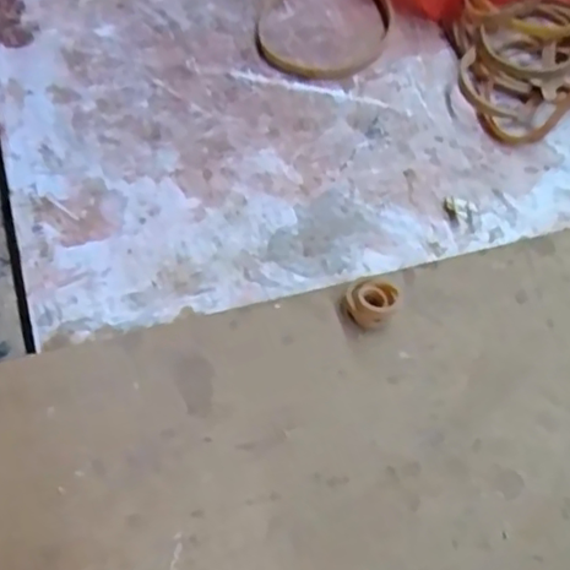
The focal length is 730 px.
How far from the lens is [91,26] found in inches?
14.98

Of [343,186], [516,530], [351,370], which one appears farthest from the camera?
[343,186]

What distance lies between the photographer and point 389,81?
36.7cm

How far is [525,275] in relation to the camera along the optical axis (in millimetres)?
320

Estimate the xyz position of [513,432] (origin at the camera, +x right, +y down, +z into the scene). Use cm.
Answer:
(9.2, 6.0, 29.1)

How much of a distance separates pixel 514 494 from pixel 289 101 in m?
0.208

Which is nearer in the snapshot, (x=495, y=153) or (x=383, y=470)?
(x=383, y=470)

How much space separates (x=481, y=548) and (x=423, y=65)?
9.02 inches

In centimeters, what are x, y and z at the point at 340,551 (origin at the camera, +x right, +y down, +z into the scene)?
(2.1, 10.1, 26.9)

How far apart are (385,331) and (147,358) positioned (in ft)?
0.328

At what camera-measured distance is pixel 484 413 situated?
29.4 centimetres

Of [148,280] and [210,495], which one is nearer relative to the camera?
[210,495]

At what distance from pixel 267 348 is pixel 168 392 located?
0.146 feet

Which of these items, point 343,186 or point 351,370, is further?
point 343,186

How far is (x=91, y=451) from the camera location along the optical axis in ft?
0.923

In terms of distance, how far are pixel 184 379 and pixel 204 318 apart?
0.029 metres

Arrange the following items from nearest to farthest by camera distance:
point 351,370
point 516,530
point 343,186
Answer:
1. point 516,530
2. point 351,370
3. point 343,186

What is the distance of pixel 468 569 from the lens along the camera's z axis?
0.269 m

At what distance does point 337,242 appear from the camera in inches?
13.05

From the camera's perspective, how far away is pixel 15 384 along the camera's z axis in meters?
0.293

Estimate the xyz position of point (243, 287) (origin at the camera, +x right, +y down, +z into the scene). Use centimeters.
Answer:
(-1.8, 0.2, 32.1)

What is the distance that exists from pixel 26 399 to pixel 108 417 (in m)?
0.034

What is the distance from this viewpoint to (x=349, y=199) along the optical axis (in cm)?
34.2
